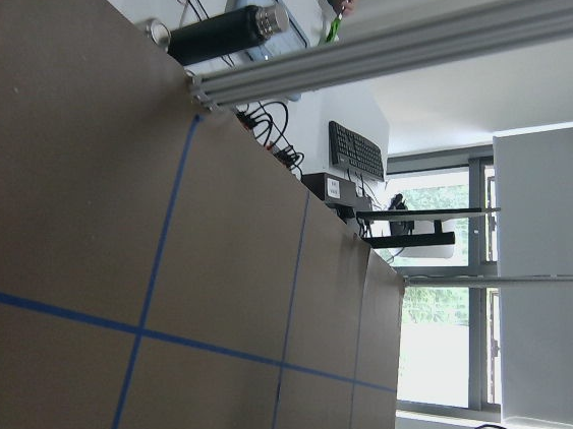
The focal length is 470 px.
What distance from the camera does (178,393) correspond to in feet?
2.129

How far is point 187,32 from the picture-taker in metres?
0.809

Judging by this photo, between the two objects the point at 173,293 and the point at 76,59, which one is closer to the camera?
the point at 76,59

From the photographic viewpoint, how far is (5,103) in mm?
464

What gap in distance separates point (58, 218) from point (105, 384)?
0.652 feet

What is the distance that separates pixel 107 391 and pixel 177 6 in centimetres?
67.5

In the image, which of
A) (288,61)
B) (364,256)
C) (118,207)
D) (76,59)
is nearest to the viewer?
(76,59)

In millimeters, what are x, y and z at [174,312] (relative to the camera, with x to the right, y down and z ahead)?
(-153, 134, 647)

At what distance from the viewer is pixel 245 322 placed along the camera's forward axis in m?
0.792

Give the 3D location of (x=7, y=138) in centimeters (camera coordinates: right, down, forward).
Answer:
(-27.0, -7.4, 46.4)

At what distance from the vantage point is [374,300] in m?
1.265

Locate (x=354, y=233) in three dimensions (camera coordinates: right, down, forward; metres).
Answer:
(0.173, 0.048, 1.196)

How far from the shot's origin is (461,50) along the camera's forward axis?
558 mm

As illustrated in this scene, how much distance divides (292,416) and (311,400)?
0.071 metres

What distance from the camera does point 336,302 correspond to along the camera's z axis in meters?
1.079

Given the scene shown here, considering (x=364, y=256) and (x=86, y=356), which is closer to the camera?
(x=86, y=356)

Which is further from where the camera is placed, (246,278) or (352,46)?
(246,278)

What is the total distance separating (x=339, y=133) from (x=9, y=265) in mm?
1137

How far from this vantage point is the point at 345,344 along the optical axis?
1.103 meters

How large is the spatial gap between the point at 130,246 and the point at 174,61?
0.904 feet

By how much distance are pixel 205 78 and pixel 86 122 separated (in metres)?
0.195

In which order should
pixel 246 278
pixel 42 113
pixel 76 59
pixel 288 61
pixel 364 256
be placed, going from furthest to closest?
pixel 364 256, pixel 246 278, pixel 288 61, pixel 76 59, pixel 42 113

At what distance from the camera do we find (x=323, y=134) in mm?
1396
